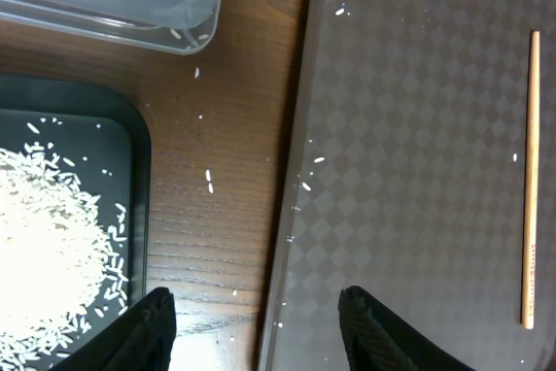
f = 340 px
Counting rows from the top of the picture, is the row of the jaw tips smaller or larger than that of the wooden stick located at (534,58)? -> Larger
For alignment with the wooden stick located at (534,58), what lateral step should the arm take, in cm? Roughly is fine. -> Right 22 cm
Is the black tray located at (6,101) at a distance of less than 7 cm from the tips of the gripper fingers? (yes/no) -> No
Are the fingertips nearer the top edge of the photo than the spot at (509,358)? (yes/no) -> Yes
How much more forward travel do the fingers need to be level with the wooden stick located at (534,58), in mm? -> 209 mm
